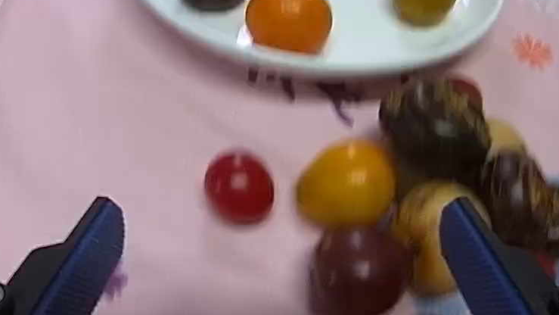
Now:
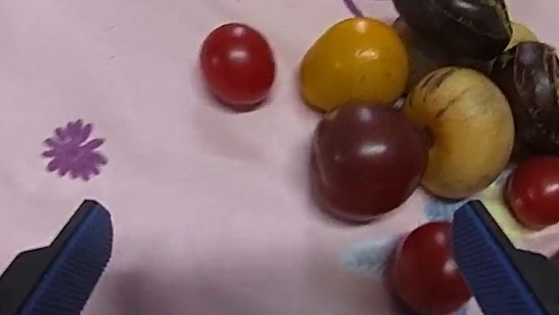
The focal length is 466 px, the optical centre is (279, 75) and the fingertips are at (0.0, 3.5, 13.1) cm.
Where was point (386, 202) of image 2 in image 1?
[377, 307]
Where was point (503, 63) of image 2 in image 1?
[482, 176]
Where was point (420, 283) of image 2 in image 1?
out of view
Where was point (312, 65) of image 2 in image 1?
[307, 185]
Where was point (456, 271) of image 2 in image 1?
out of view
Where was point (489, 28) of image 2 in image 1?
[468, 149]
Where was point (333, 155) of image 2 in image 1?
[329, 272]
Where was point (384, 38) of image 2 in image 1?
[372, 161]
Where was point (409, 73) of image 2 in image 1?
[396, 188]
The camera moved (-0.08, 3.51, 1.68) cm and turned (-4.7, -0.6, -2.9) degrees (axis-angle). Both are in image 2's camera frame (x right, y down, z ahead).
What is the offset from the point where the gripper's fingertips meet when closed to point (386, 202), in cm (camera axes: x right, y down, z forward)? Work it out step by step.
Same point in image 1: (377, 307)
Lens distortion: too large to triangulate
Depth ~ 14.1 cm
Right of the camera ~ 3.4 cm
Down from the camera ~ 4.0 cm
Offset = (right, down, depth) - fingertips = (3.4, 4.0, 14.1) - (0.0, 3.5, 13.1) = (3.4, 0.5, 1.0) cm
Is that point where the fingertips would close? maybe
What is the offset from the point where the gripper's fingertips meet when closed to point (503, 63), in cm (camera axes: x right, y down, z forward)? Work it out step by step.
Same point in image 1: (482, 176)
Lens distortion: too large to triangulate
Depth ~ 15.9 cm
Right of the camera ~ 8.3 cm
Down from the camera ~ -0.5 cm
Offset = (right, down, depth) - fingertips = (8.3, -0.5, 15.9) - (0.0, 3.5, 13.1) = (8.3, -4.0, 2.8) cm
Is that point where the fingertips would close? no
